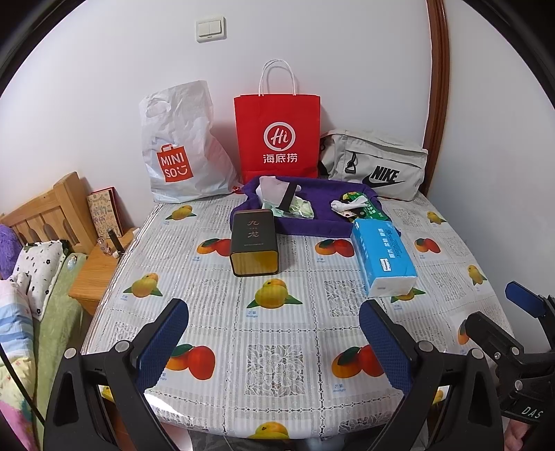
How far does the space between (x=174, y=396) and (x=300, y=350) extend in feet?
0.638

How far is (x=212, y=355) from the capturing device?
0.253 metres

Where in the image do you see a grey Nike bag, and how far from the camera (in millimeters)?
(375, 166), 561 millimeters

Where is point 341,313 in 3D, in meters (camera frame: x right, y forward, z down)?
(0.103, 0.309, 0.139)

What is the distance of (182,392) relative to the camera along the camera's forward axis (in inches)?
7.93

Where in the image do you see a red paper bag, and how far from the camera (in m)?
(277, 135), 0.552 m

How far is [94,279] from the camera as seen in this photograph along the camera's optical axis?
546 mm

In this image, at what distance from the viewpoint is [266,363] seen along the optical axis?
249 millimetres

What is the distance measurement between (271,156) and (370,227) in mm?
344

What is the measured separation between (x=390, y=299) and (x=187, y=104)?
58.8 cm

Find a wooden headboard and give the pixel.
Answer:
(45, 212)

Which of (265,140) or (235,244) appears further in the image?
(265,140)

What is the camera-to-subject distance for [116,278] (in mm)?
352

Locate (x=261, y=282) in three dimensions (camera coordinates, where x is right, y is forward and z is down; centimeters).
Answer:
(-2.9, 36.6, 10.1)

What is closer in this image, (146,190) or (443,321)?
(443,321)

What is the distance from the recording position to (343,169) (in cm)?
59.6

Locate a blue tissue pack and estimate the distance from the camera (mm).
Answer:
[382, 259], 328 mm

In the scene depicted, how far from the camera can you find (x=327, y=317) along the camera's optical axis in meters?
0.306

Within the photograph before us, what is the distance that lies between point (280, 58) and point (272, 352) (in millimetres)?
739

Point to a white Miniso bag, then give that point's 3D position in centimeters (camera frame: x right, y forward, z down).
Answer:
[180, 146], at (-23.2, 45.4, -19.6)

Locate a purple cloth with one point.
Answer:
[326,201]

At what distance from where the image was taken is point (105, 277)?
1.830ft

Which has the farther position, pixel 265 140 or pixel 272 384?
pixel 265 140
